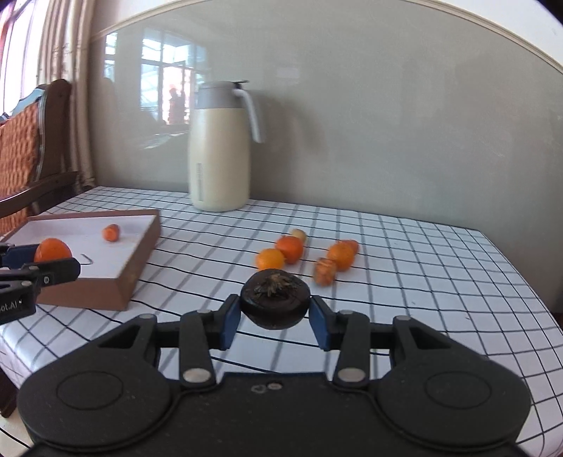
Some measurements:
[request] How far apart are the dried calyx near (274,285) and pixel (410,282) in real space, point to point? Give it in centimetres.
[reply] About 27.4 centimetres.
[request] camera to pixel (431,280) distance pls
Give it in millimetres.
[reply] About 335 millimetres.
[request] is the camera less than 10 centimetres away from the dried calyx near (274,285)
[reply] No.
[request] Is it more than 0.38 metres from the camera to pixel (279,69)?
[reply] Yes.
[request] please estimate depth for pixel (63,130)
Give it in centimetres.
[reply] About 60.8 centimetres.
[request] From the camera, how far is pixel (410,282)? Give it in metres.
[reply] About 0.332 metres.
